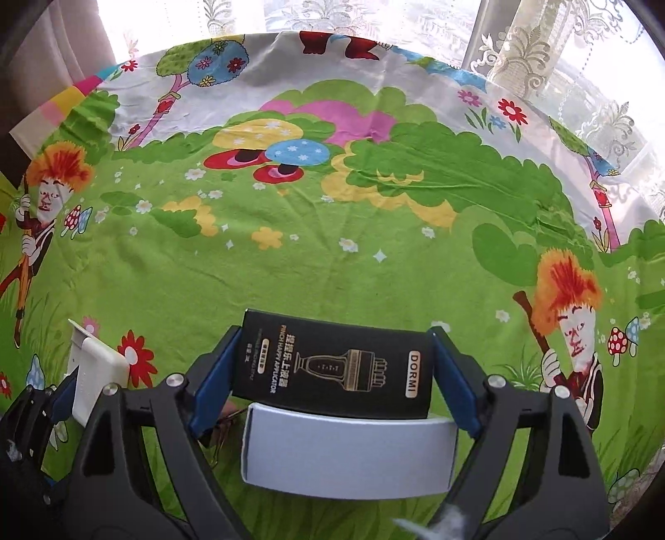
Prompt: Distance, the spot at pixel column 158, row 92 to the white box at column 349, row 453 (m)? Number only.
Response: 0.439

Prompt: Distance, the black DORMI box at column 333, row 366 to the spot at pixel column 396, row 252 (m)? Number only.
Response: 0.092

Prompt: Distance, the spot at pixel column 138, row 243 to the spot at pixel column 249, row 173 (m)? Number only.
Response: 0.107

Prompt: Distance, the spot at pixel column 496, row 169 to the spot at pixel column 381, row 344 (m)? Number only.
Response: 0.214

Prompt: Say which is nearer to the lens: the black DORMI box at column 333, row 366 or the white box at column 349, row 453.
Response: white box

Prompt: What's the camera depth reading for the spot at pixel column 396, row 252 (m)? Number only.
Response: 0.162

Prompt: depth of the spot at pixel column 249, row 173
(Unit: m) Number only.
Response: 0.190

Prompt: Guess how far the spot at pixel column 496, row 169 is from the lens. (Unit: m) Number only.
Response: 0.204

